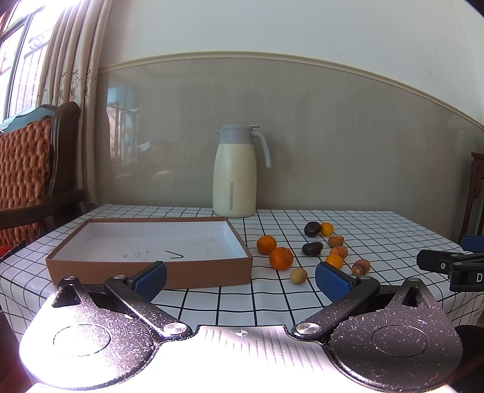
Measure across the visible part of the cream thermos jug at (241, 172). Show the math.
Physical size ≈ 27.1 cm
Opposite edges: (239, 217), (244, 125)
Size in pixels = √((244 − 239)² + (217 − 125)²) = 92 px
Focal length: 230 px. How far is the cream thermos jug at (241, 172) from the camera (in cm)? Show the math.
Distance = focal length × physical size ÷ size in pixels = 230 × 27.1 ÷ 92 = 67.8 cm
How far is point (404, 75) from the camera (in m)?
0.70
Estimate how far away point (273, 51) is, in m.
0.69
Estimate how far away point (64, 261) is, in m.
0.25
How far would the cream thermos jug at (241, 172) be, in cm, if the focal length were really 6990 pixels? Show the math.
Distance = focal length × physical size ÷ size in pixels = 6990 × 27.1 ÷ 92 = 2059.0 cm
